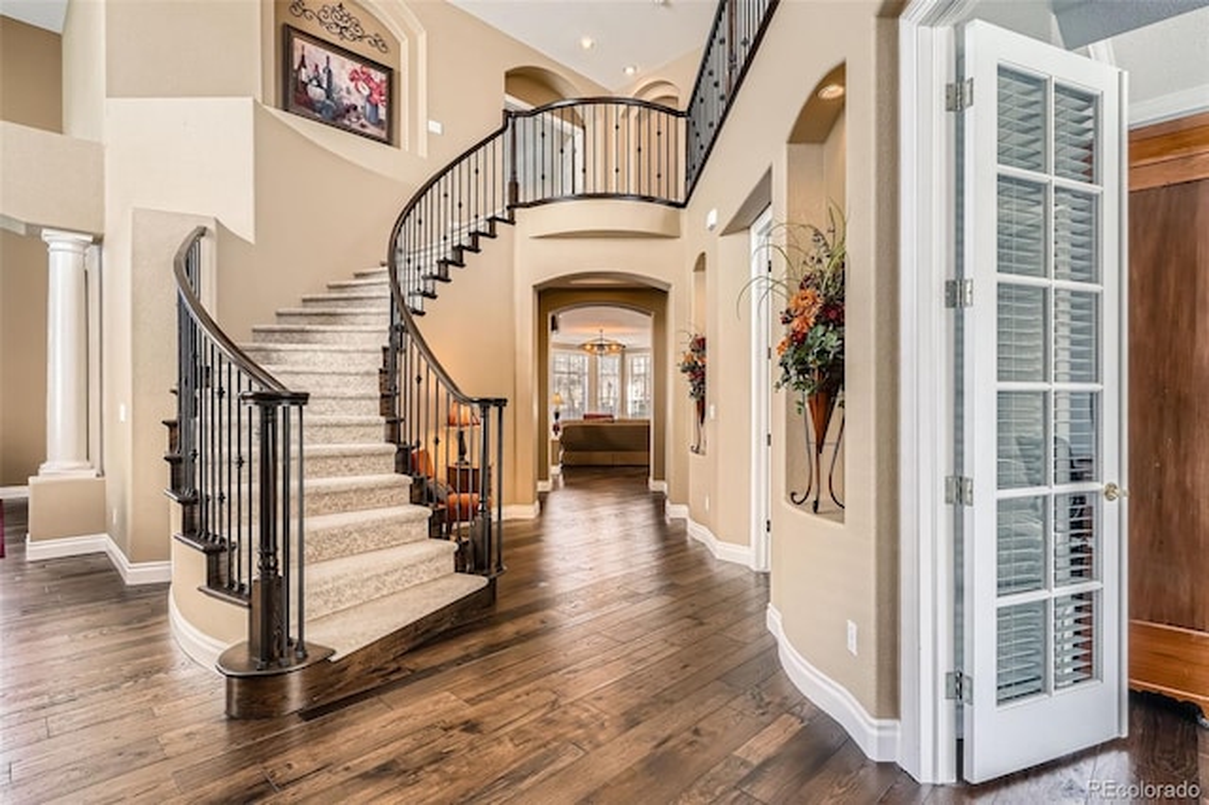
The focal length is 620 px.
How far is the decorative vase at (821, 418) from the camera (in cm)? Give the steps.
Endpoints: (830, 394), (815, 451)
Physical span ≈ 25.5 cm
Span in pixels = √((830 − 815)² + (451 − 394)²) = 59 px
Distance = focal length × physical span / span in pixels = 620 × 25.5 / 59 = 268.0 cm
